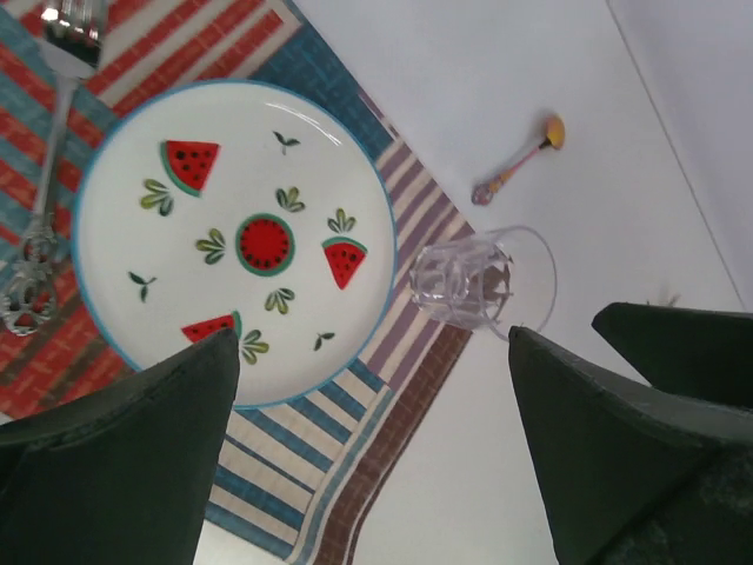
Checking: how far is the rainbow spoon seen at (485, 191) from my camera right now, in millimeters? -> 425 millimetres
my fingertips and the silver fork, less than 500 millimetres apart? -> Yes
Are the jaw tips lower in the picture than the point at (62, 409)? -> No
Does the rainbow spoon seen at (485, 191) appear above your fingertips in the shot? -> Yes
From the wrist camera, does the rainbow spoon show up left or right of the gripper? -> Right
